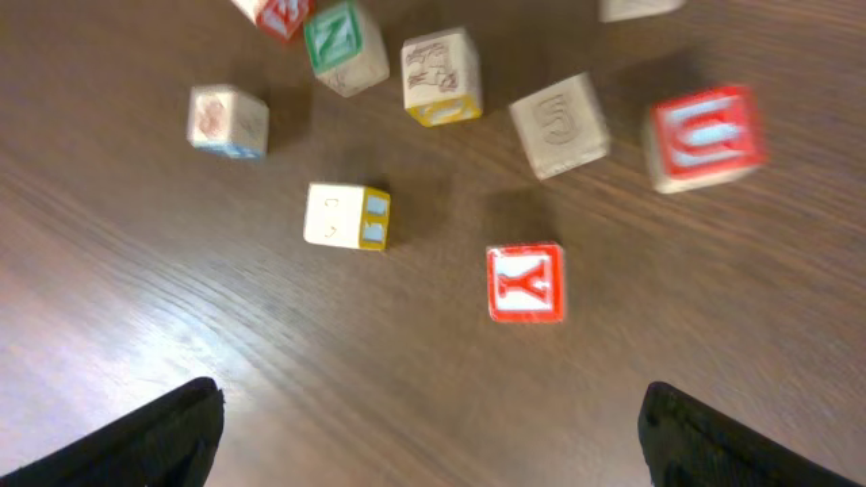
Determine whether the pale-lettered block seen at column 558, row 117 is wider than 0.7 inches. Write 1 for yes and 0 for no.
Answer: 1
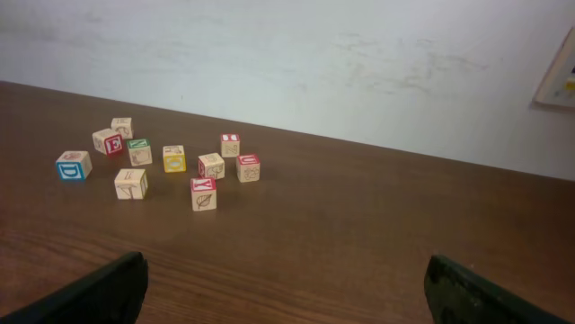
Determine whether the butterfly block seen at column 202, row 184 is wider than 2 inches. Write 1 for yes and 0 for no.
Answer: 0
